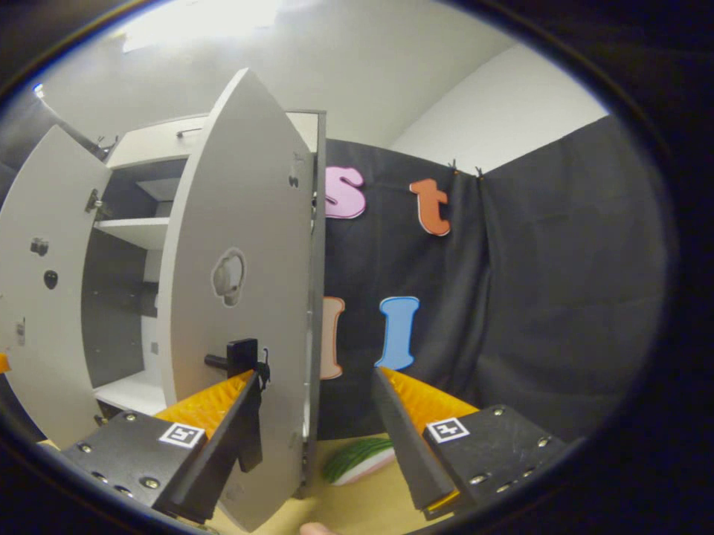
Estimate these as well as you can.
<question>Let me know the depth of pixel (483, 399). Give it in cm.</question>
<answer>71.2 cm.</answer>
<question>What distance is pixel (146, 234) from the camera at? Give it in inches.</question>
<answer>14.1 in.</answer>
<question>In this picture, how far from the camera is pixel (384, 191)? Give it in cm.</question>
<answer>86.0 cm.</answer>
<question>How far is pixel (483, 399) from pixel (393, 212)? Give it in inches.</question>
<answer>35.1 in.</answer>
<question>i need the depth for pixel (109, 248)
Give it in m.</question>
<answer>0.320 m.</answer>
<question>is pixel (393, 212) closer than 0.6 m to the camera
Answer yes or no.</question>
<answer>No.</answer>
